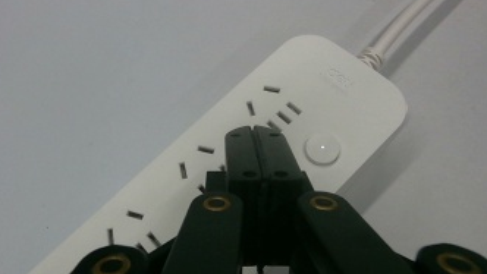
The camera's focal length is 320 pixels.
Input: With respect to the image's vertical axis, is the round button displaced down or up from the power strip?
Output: down
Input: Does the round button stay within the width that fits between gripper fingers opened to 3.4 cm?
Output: yes
